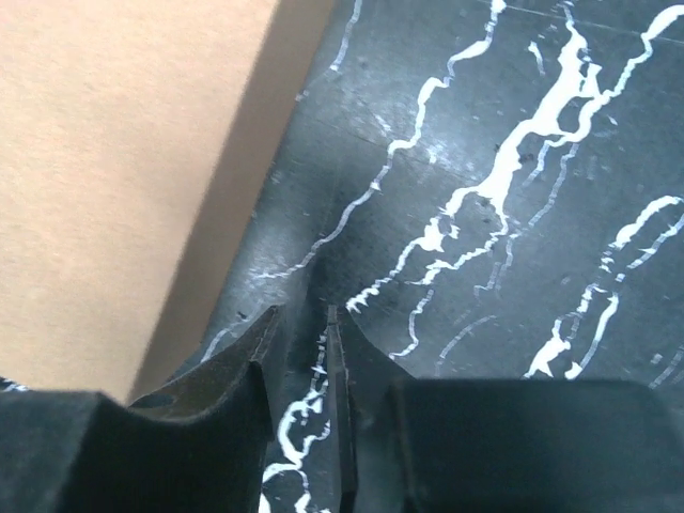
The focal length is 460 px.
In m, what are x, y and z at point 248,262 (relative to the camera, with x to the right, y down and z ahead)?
(-0.037, 0.002, 0.180)

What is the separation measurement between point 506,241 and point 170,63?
12.8 centimetres

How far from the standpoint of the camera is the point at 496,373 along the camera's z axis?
0.185 metres

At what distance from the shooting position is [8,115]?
128 millimetres

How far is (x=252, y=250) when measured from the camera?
18.0 centimetres

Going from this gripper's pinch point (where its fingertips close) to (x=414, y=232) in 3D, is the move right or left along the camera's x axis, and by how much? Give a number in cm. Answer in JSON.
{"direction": "right", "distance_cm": 4.0}

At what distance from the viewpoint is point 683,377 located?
183mm

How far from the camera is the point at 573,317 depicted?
180mm

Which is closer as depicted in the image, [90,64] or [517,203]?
[90,64]

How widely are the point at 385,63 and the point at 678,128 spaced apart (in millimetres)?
106

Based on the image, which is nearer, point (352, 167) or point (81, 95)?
point (81, 95)

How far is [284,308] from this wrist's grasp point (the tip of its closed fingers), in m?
0.036

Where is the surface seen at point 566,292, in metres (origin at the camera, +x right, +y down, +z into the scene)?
(0.086, 0.014, 0.178)

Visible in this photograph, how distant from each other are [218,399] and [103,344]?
7.9 centimetres

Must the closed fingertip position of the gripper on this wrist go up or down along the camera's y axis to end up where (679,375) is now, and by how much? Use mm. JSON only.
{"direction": "down", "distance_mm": 27}

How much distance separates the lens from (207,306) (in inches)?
6.81

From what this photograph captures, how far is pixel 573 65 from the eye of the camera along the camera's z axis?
0.164m

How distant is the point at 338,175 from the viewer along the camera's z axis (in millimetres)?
173

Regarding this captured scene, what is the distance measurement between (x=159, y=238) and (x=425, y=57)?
11.0 cm

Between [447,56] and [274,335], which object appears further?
[447,56]

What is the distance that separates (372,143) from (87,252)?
10.2cm

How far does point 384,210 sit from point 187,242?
0.076m

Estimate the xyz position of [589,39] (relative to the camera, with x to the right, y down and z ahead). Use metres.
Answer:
(0.086, -0.075, 0.162)

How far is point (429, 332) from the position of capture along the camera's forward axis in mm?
183

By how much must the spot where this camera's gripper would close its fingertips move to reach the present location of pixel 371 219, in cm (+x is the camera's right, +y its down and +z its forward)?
(2.3, -3.3, 2.7)
